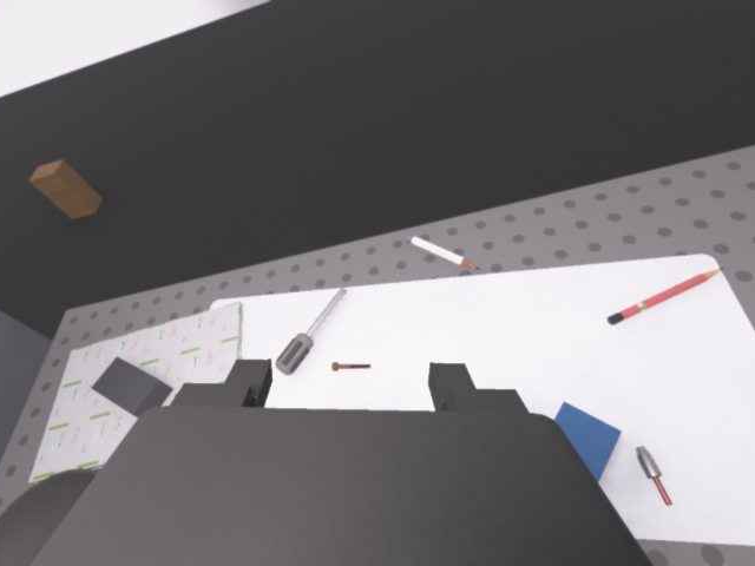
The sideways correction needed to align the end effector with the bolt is 15 millimetres to the left.
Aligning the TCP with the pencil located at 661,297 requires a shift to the right.
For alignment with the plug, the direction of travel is right.
